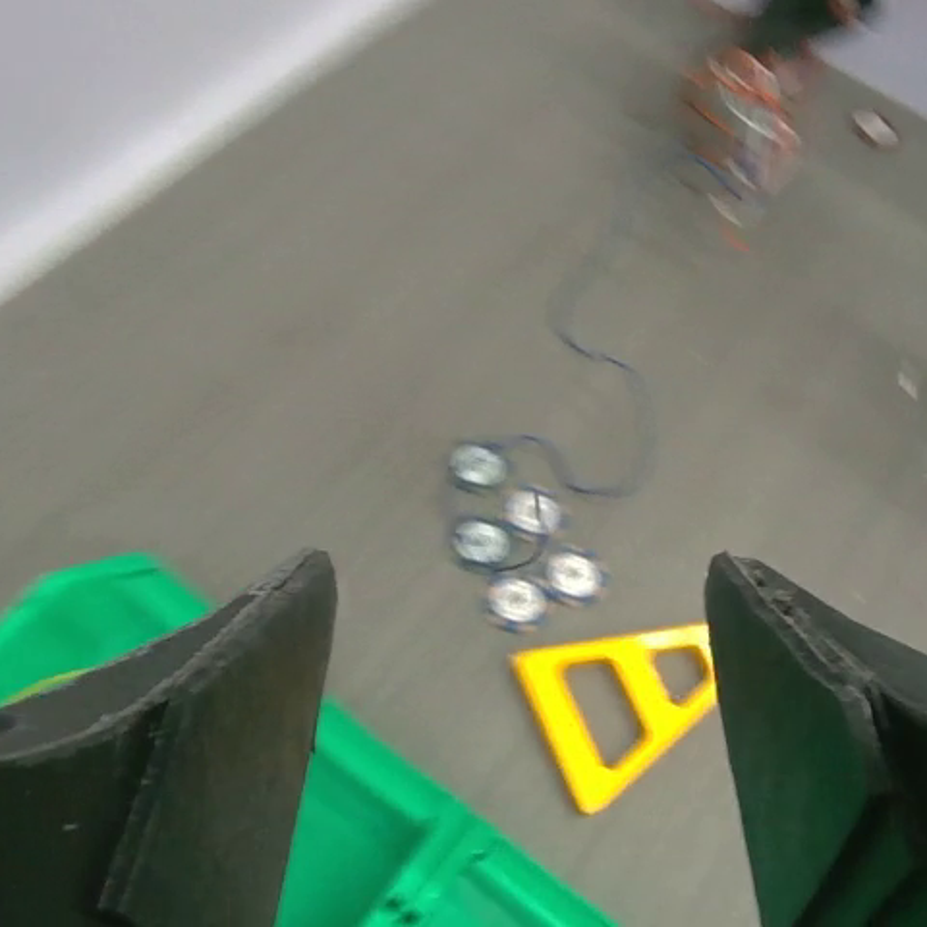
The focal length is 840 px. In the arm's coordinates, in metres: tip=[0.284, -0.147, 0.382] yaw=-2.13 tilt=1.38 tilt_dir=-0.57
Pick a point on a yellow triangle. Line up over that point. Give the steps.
Yellow triangle: at (597, 781)
Where the gripper would land: (491, 810)
Error right in the image ≈ 0.059 m
Error up in the image ≈ 0.015 m
Image right, in the arm's axes = (cos(yaw), sin(yaw)) = (cos(-2.13), sin(-2.13)) = (-0.531, -0.848)
Image up, in the arm's axes = (-sin(yaw), cos(yaw)) = (0.848, -0.531)
Move = error right · image right + error up · image up = 0.059 · (-0.531, -0.848) + 0.015 · (0.848, -0.531) = (-0.019, -0.058) m
Target = tip + move = (0.284, -0.147) + (-0.019, -0.058) = (0.265, -0.205) m
Distance to move = √((-0.019)² + (-0.058)²) = 0.061 m
Lined up before the move (within 0.02 m)? 0.061 ≥ 0.02, so no
